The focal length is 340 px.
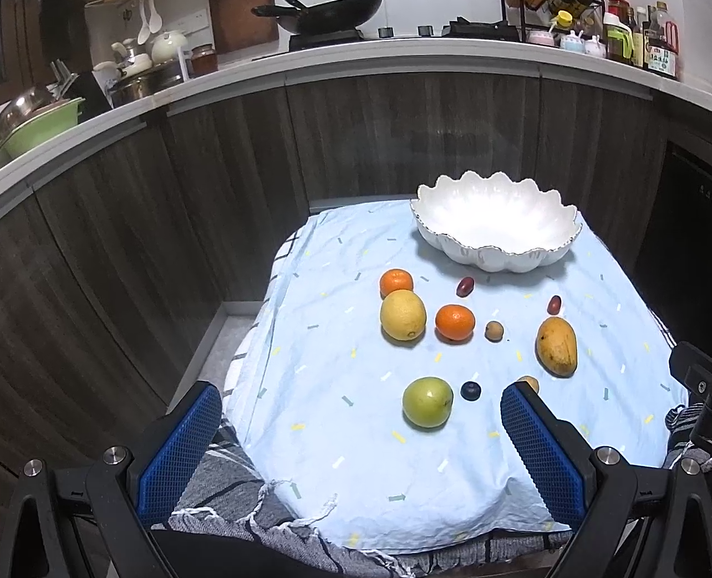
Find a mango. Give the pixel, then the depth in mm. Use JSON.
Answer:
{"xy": [557, 346], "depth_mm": 322}

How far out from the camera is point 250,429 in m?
0.32

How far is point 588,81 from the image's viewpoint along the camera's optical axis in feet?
1.81

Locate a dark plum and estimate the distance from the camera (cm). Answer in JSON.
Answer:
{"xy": [471, 391], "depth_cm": 31.9}

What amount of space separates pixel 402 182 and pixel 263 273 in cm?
51.0

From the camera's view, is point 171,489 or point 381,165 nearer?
point 171,489

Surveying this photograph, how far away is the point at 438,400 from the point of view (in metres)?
0.29

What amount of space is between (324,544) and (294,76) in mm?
819

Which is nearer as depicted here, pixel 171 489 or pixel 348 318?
pixel 171 489

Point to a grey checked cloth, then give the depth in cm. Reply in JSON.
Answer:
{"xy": [232, 514], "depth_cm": 18.1}

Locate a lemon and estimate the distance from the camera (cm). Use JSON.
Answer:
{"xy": [402, 314], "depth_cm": 37.4}

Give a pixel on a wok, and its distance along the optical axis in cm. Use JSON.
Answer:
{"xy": [331, 13], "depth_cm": 69.8}

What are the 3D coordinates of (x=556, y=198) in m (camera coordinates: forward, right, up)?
(0.521, 0.359, 0.162)

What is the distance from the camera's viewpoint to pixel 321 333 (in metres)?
0.42

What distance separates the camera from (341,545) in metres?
0.23

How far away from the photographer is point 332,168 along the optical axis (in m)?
0.80

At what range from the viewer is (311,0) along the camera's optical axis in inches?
35.84

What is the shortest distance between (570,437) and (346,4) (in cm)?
100.8

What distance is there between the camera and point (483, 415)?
0.30 m

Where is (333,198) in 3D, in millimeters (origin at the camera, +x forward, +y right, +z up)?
(853, -58, 233)

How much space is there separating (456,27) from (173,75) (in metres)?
1.02

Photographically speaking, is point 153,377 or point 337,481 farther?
point 153,377

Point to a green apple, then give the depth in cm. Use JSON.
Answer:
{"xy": [427, 401], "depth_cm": 28.6}
